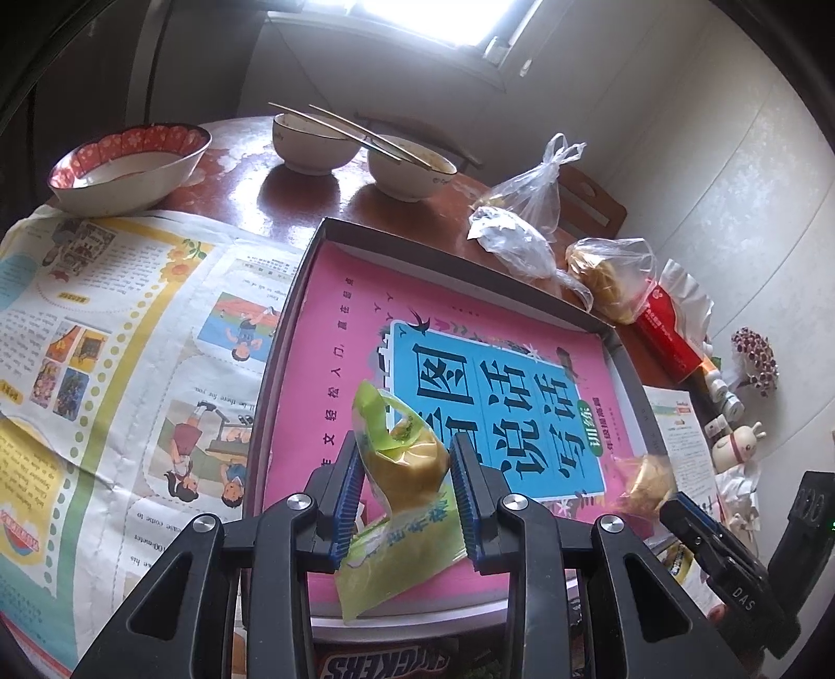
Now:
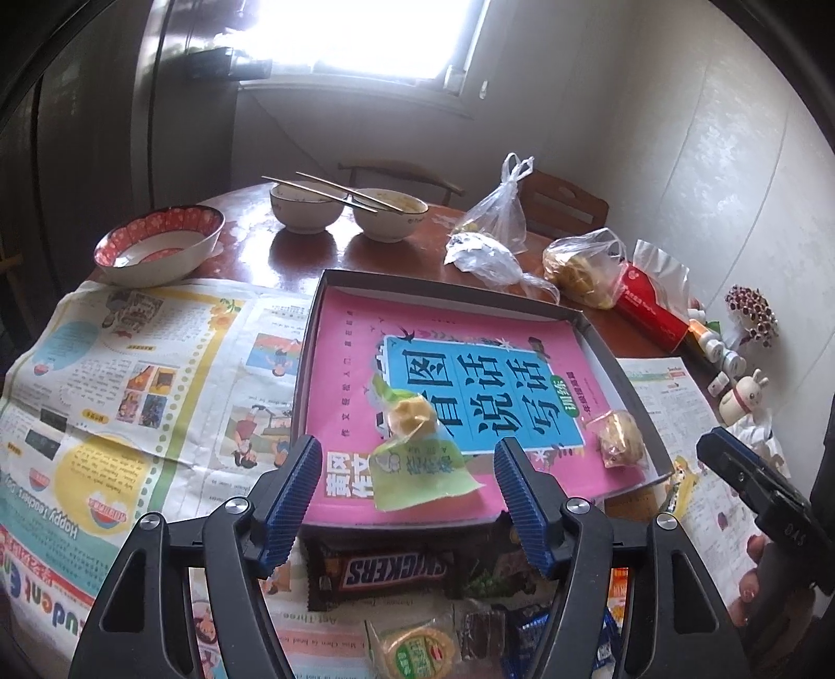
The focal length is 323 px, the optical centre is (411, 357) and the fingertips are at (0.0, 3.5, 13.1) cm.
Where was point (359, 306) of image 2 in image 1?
[362, 273]
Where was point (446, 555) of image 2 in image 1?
[451, 642]
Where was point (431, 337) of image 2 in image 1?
[450, 331]
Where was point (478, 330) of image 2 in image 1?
[504, 329]
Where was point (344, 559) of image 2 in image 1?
[321, 655]
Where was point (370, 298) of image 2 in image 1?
[377, 265]
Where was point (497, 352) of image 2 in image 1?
[525, 362]
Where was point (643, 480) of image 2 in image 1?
[652, 537]
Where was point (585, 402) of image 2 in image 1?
[609, 438]
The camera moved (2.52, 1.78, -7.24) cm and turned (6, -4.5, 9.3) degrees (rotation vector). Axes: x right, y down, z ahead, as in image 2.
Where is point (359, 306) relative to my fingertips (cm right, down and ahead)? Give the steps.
Same point in image 1: (362, 273)
Lens distortion: small
With the camera's turn undone = (362, 273) rotated by (-6, 4.5, -9.3) degrees = (379, 315)
Parallax in x = 379 - 359 = 20 px
Pixels from centre = 379 - 411 = -32 px
Depth = (focal length * move right - pixels from centre * move ahead) / parallax = (323 * 2.52 - (-32) * (-7.24)) / 20 = (813.96 - 231.68) / 20 = 582.28 / 20 = 29.1 cm
Right of the camera ≈ -4.8 cm
Down from the camera ≈ -4.7 cm
Offset = (right, down, depth) - fingertips = (-4.8, -4.7, 29.1) - (0.0, 3.5, 13.1) = (-4.8, -8.2, 16.0) cm
Between the fingers? no
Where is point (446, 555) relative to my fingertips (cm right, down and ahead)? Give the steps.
Same point in image 1: (451, 642)
Lens distortion: too large to triangulate
Estimated depth ≈ 15.2 cm
Right of the camera ≈ 1.9 cm
Down from the camera ≈ 10.8 cm
Offset = (right, down, depth) - fingertips = (1.9, 10.8, 15.2) - (0.0, 3.5, 13.1) = (1.9, 7.3, 2.1) cm
Between the fingers? no
